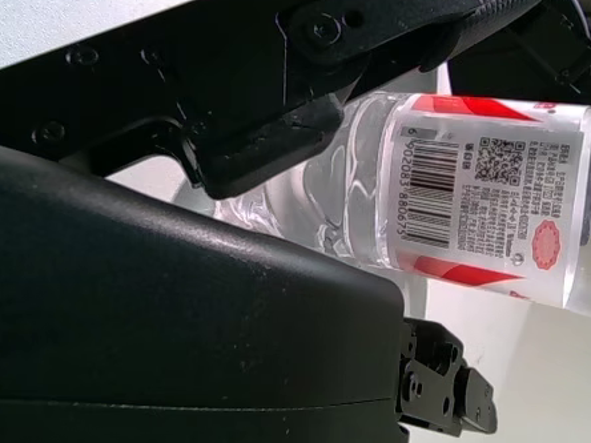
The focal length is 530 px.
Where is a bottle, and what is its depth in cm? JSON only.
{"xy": [579, 209], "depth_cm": 11.3}
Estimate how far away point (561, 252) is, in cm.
11.5
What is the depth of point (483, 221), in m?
0.122
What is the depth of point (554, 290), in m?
0.120
